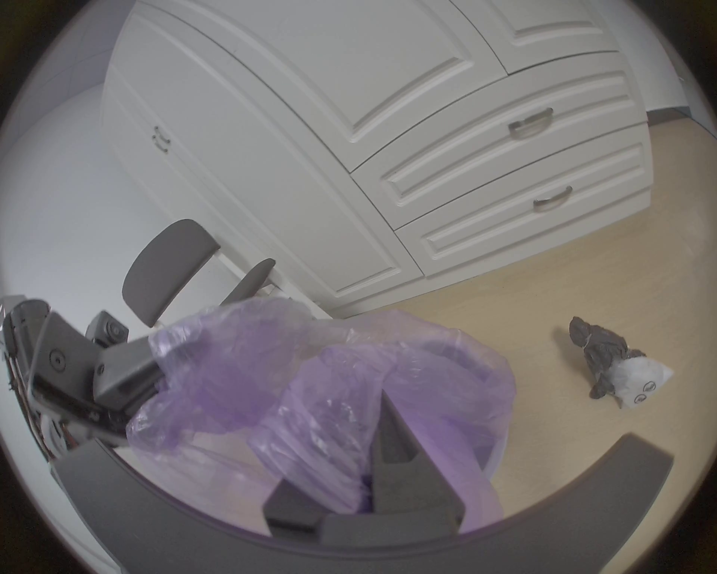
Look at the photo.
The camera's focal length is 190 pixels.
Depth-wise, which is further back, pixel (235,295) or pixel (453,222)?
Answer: pixel (453,222)
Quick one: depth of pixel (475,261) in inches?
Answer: 19.8 inches
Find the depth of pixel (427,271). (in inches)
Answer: 22.3 inches
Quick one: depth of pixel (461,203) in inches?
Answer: 15.6 inches
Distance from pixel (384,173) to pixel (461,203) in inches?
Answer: 7.5 inches
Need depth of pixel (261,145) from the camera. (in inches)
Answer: 15.4 inches
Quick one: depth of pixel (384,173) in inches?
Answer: 15.6 inches
